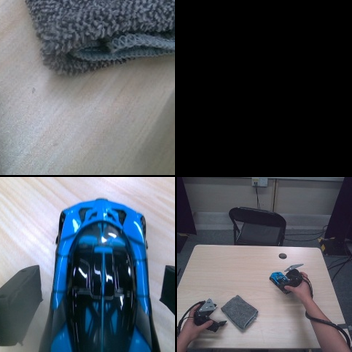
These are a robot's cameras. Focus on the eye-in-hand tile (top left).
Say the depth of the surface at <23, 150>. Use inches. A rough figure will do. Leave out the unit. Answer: 4
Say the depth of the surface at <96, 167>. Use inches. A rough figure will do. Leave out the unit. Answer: 4
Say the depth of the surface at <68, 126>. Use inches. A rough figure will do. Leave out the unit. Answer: 4
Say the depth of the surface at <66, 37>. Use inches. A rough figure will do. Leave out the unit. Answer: 3
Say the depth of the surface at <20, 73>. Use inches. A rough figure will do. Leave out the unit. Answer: 4
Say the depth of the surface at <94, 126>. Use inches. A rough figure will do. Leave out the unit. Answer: 4
